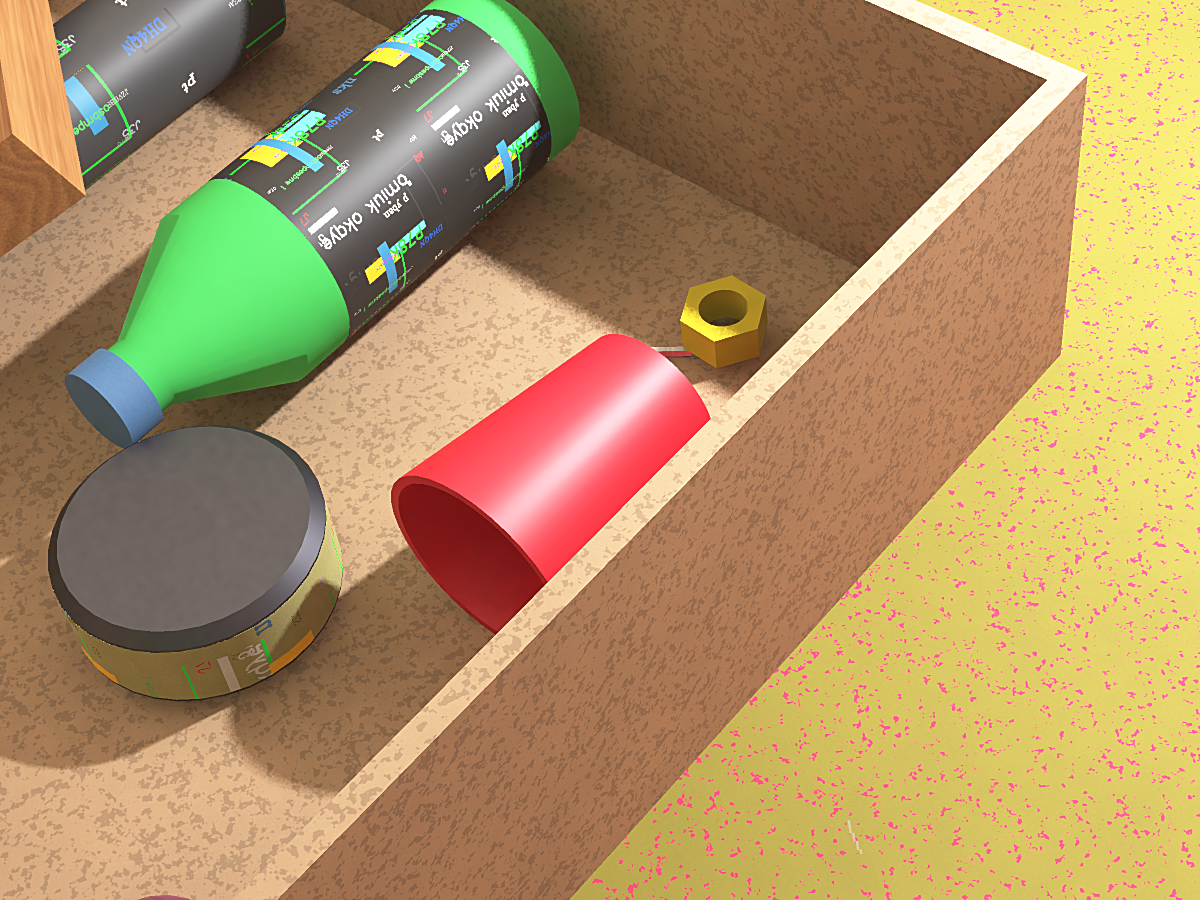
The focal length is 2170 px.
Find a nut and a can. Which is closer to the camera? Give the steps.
Nut: pixel (724, 305), depth ≈ 72.0 cm
Can: pixel (196, 562), depth ≈ 64.1 cm
Depths: 64.1 < 72.0
Closer: can
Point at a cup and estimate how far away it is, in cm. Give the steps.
Position in the image: (544, 474)
Opposite edges: (430, 573), (654, 349)
Size in pixels = sqrt((654 - 430)^2 + (573 - 349)^2) = 317 px
Actual size ≈ 9.7 cm
Distance = focal length * actual size / size in pixels = 2170 * 9.7 / 317 = 66.4 cm
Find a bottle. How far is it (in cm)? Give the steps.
Position in the image: (333, 213)
Opposite edges: (85, 417), (548, 42)
Size in pixels = sqrt((548 - 85)^2 + (417 - 42)^2) = 596 px
Actual size ≈ 19.8 cm
Distance = focal length * actual size / size in pixels = 2170 * 19.8 / 596 = 72.1 cm
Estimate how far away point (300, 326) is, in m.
0.682
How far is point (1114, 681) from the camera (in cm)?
62.8
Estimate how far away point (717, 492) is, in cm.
55.4
